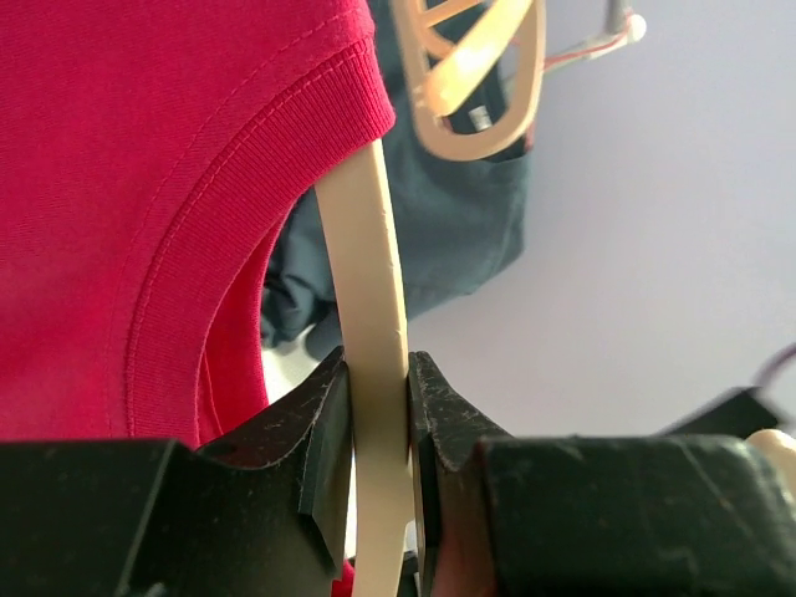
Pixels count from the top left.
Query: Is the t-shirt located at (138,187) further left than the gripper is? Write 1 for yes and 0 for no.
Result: 1
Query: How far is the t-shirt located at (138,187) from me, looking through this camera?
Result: Depth: 4.5 inches.
